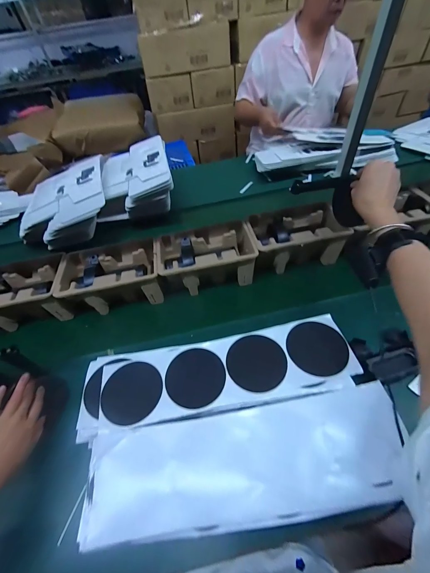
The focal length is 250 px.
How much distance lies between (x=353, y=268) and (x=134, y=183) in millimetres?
726

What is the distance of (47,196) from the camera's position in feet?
2.781

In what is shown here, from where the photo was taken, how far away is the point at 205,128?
1.635 meters

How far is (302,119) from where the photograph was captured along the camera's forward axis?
3.930ft

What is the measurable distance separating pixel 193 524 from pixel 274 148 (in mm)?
1163

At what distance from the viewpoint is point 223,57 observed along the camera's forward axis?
1.404 m

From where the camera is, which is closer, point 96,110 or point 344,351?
point 344,351

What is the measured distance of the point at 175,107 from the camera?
5.027 feet

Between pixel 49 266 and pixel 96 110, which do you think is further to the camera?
pixel 96 110

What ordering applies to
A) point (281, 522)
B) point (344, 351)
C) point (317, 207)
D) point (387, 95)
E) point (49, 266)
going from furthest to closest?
1. point (387, 95)
2. point (317, 207)
3. point (49, 266)
4. point (344, 351)
5. point (281, 522)

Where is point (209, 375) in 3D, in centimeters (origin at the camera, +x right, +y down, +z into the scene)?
(-1.0, 15.6, 43.3)

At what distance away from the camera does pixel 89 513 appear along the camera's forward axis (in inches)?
11.77

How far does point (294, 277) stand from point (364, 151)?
0.676 m

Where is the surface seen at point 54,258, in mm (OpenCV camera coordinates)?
(-394, -68, 607)

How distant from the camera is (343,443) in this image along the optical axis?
1.047 ft

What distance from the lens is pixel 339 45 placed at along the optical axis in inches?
43.26

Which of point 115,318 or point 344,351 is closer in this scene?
point 344,351

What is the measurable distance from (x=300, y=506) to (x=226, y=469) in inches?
3.80

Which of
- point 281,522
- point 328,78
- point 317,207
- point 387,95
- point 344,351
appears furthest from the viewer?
point 387,95

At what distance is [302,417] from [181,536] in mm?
205

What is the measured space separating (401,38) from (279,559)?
272.3 cm

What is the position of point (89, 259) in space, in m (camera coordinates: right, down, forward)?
(-0.301, -0.064, 0.595)

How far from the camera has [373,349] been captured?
0.454 m
